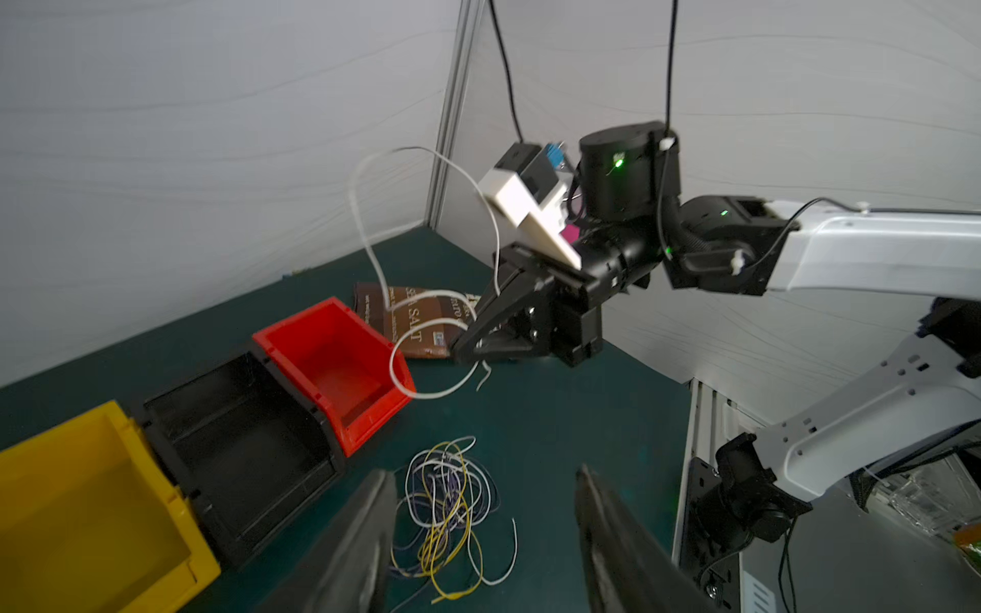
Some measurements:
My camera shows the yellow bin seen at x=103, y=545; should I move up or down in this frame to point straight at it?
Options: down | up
down
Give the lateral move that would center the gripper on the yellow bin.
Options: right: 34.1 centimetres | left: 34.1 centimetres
left: 34.1 centimetres
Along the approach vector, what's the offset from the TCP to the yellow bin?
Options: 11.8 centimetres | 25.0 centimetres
11.8 centimetres
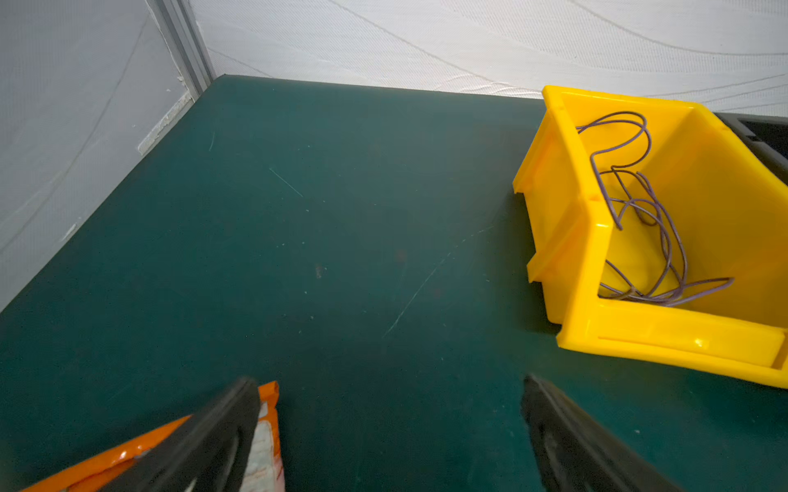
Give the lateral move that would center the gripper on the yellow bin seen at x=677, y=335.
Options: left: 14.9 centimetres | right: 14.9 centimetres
right: 14.9 centimetres
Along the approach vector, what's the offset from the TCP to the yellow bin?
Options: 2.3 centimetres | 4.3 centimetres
4.3 centimetres
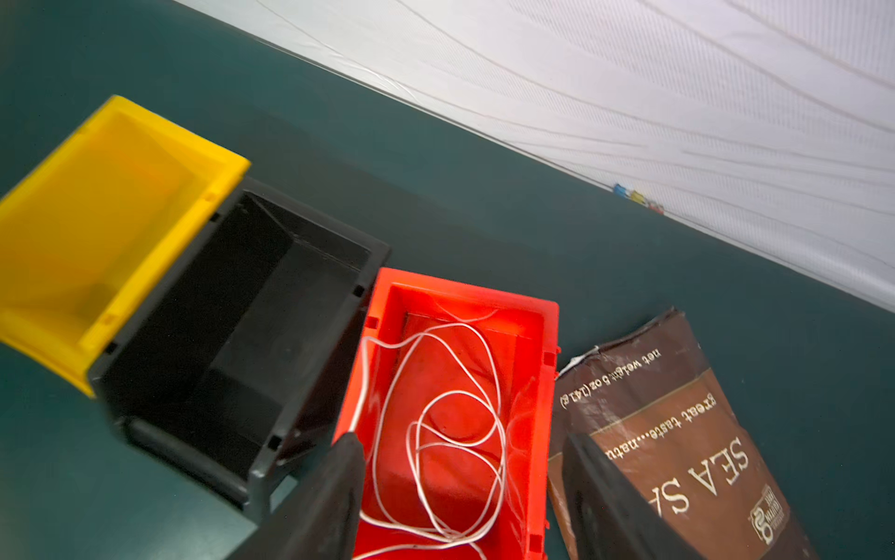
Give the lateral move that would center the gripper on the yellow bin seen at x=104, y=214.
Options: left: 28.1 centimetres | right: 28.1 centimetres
left: 28.1 centimetres
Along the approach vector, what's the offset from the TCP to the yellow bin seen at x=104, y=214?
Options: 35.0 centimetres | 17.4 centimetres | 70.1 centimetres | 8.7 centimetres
17.4 centimetres
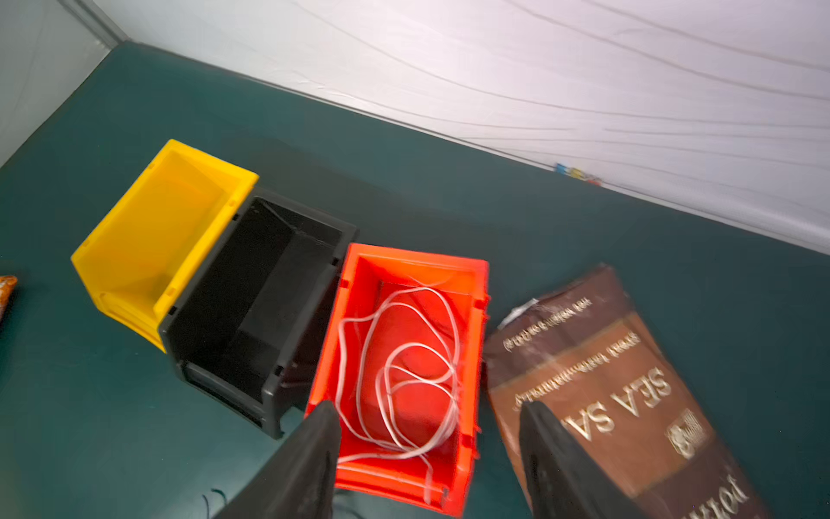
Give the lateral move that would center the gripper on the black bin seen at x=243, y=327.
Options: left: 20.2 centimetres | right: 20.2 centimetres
left: 20.2 centimetres
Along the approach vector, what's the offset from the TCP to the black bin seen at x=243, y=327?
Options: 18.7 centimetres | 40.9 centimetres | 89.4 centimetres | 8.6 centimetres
18.7 centimetres
